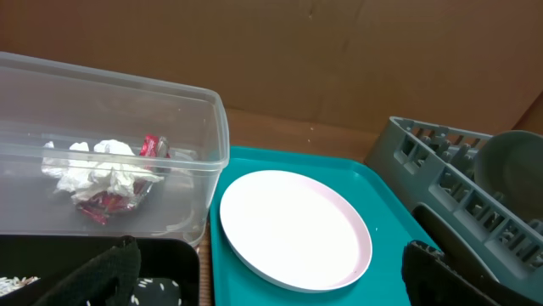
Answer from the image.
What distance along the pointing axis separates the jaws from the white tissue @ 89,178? Still 12 cm.
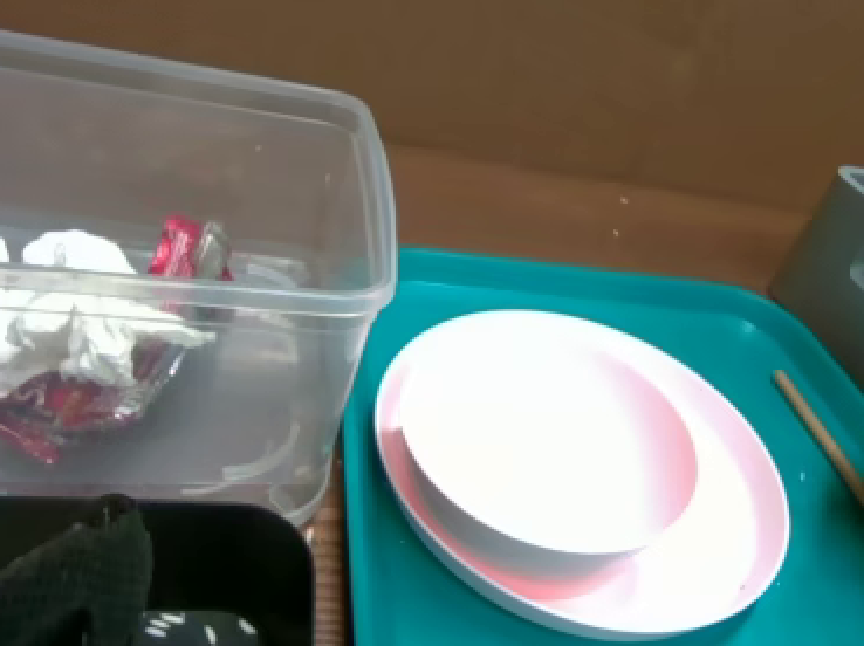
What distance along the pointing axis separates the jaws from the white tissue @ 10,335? Still 12 cm.
